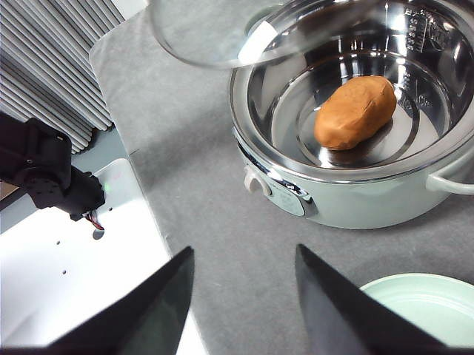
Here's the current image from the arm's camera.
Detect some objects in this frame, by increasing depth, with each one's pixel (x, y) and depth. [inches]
1. light green plate: [441, 306], 12.4 in
2. orange sweet potato: [361, 106], 12.8 in
3. clear glass lid: [213, 33], 23.7 in

